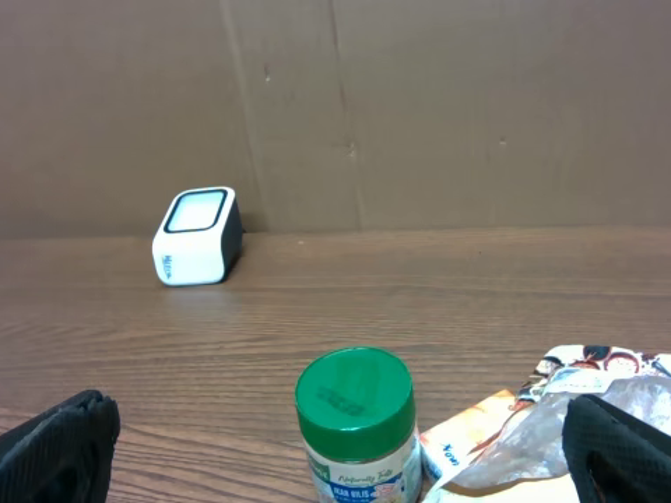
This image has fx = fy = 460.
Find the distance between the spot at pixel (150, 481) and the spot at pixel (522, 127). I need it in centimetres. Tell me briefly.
Just about 52.5 cm.
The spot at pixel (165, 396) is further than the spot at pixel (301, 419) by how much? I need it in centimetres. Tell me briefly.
by 15.0 cm
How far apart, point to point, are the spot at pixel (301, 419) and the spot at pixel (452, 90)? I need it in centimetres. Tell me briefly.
44.8 cm or so.
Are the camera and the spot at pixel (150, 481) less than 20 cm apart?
No
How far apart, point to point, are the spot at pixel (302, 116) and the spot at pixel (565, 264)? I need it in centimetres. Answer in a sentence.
The distance is about 37.9 cm.
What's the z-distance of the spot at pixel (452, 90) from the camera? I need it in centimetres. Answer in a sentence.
Its depth is about 54.8 cm.
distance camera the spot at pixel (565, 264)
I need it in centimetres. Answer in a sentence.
I'd say 49.5 cm.
